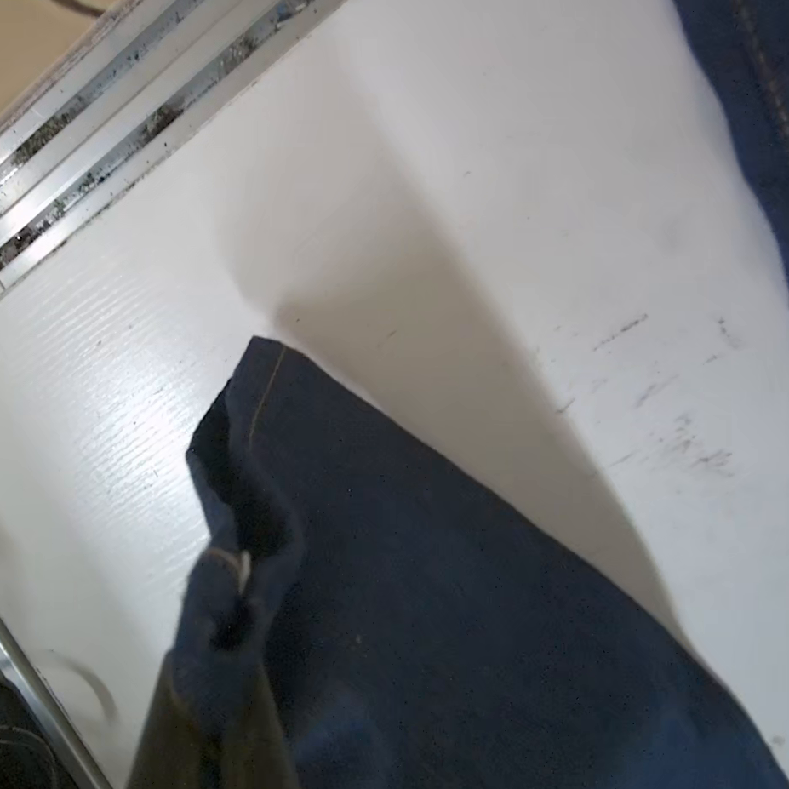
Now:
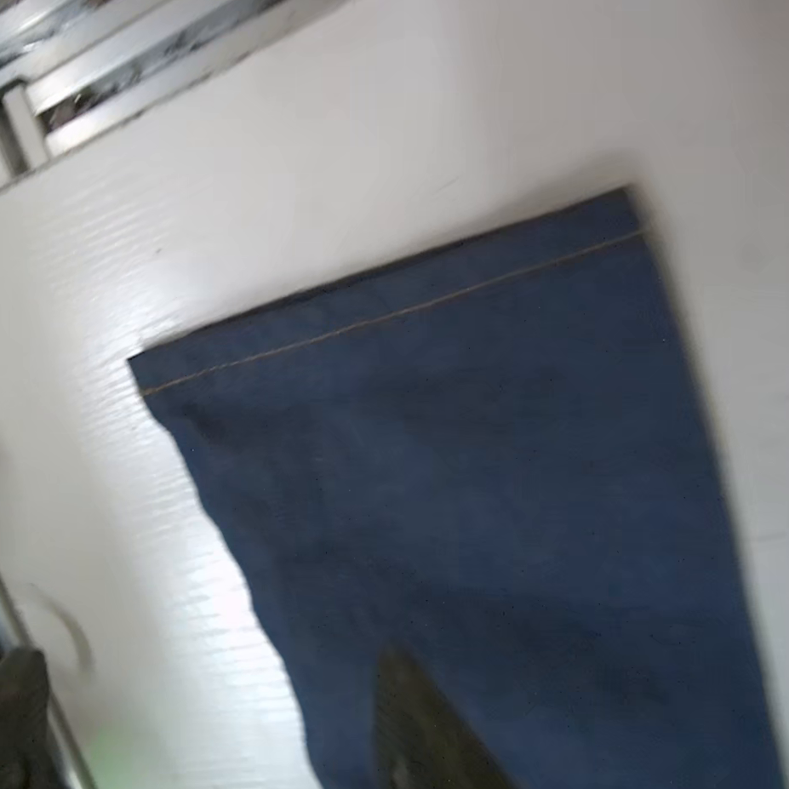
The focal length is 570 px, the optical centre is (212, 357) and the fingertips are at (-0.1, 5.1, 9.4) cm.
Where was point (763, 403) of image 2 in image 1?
[582, 354]
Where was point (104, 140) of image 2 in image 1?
[43, 265]
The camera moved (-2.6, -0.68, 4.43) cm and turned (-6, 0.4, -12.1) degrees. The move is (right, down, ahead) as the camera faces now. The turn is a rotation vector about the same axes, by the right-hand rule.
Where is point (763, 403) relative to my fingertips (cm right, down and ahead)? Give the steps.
In image 1: (582, 354)
Lens distortion: small
With the camera's turn undone = (582, 354) rotated by (6, -0.4, 12.1) degrees = (575, 372)
Shift in x = 575 - 763 = -188 px
Pixels from centre = 575 - 212 = 363 px
Depth = (focal length × move right - pixels from centre × move ahead) / shift = (570 × (-2.6) - 363 × 4.43) / (-188) = (-1482 - 1608.09) / (-188) = -3090.09 / (-188) = 16.4 cm
Right of the camera = (x - centre x) × depth / focal length = (763 - 212) × 16.4 / 570 = 15.9 cm
Down from the camera = (y - centre y) × depth / focal length = (403 - 357) × 16.4 / 570 = 1.3 cm
Offset = (right, down, depth) - fingertips = (15.9, 1.3, 16.4) - (-0.1, 5.1, 9.4) = (16.0, -3.8, 7.0) cm
Would closing now pinch that exact spot? no
